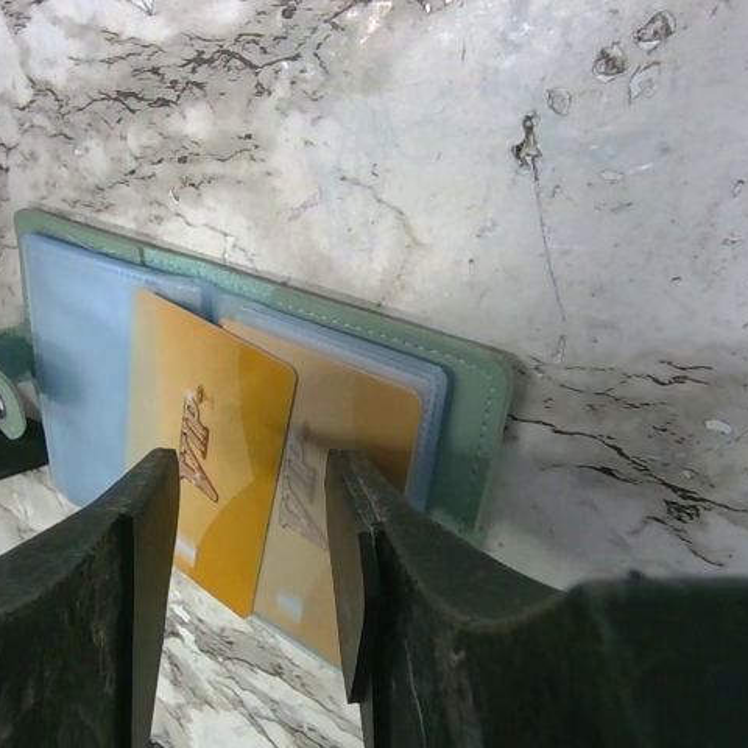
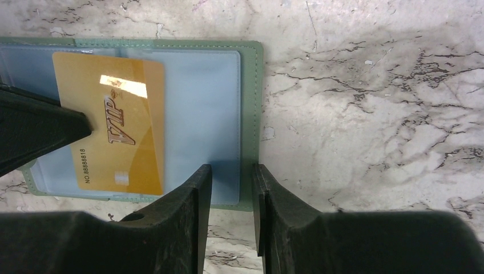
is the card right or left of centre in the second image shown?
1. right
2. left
2.
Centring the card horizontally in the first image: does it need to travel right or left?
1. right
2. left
1.
